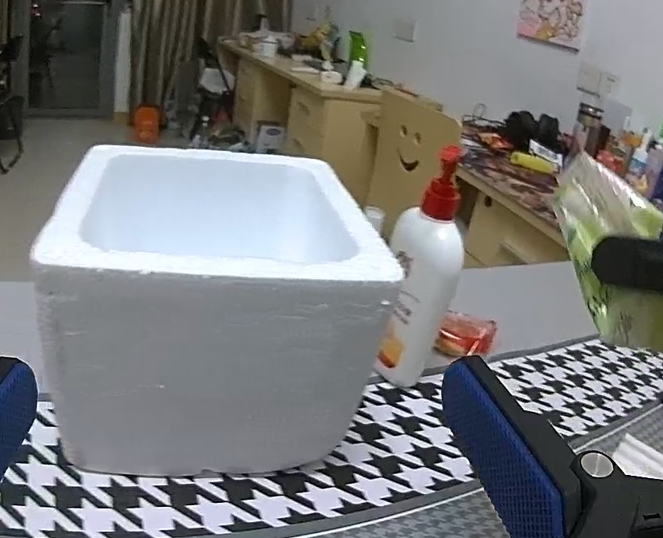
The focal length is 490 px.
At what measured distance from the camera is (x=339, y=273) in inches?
9.05

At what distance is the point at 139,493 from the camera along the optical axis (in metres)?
0.27

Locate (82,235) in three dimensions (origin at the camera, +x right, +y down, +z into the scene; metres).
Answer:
(-0.122, -0.015, 0.220)

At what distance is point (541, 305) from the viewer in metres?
0.59

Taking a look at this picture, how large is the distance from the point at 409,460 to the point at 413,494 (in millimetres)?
31

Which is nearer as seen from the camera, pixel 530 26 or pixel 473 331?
pixel 473 331

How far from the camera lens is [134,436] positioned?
25.4 centimetres

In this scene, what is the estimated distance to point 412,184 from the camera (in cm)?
127.6

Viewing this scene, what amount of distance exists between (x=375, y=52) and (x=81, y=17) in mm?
2279

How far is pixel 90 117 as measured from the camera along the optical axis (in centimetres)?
339.2

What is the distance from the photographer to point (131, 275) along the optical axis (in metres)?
0.20

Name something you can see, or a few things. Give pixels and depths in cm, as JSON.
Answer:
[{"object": "houndstooth cloth", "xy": [234, 500], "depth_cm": 28.3}, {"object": "foam box", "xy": [209, 308], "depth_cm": 21.7}, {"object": "red snack packet", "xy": [465, 330], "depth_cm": 46.4}]

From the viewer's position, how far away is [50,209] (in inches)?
80.21

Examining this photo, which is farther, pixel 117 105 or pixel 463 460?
pixel 117 105

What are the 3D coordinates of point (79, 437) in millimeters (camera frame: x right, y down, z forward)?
(-140, 102, 247)

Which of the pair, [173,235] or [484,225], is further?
[484,225]

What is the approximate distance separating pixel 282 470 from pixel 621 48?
4.876 ft

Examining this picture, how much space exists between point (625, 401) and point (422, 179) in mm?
880
